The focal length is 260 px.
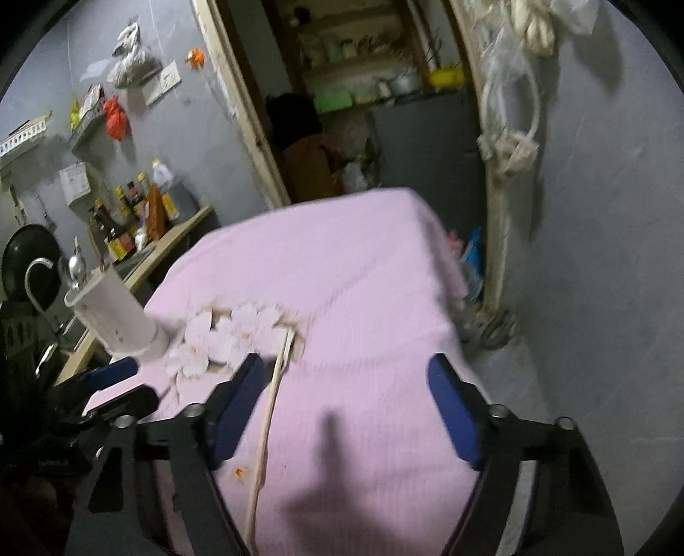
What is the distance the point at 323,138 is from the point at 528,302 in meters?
1.555

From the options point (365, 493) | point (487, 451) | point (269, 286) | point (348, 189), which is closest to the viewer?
point (487, 451)

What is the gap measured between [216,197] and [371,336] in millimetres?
822

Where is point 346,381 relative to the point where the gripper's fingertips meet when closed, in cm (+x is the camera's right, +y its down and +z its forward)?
(0.1, 3.1, 5.5)

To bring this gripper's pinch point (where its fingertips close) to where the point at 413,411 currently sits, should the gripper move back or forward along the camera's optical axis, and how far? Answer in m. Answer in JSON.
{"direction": "forward", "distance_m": 0.023}

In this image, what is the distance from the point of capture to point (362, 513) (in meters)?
0.107

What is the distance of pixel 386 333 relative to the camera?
21.4 cm

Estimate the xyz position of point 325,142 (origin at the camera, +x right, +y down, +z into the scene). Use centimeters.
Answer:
(-12.1, -98.3, 157.9)

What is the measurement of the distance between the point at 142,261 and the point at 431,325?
2.559ft

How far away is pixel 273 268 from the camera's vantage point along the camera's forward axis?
1.112 ft

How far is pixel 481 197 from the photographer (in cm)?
82.9

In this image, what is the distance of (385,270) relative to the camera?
10.99 inches

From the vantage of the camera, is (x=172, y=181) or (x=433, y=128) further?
(x=433, y=128)

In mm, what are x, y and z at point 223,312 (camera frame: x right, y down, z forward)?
(-144, 28, 292)

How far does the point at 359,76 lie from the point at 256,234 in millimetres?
1806

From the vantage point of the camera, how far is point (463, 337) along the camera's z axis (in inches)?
39.76

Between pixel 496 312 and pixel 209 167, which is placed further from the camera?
pixel 496 312

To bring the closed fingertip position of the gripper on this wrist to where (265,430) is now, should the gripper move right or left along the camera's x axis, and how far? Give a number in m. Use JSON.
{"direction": "left", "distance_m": 0.056}

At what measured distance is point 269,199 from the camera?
0.800 m

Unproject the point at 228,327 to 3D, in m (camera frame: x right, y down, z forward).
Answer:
(-0.127, 0.043, 0.270)

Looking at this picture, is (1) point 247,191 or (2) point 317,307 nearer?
(2) point 317,307

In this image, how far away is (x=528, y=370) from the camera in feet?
2.639

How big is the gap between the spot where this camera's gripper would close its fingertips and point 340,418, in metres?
0.059

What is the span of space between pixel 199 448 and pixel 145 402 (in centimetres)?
10.3

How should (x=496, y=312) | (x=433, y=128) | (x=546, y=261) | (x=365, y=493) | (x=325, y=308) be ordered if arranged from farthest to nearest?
(x=496, y=312)
(x=433, y=128)
(x=546, y=261)
(x=325, y=308)
(x=365, y=493)

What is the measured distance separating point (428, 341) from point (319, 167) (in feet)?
5.177

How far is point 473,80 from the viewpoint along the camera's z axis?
50.9 centimetres
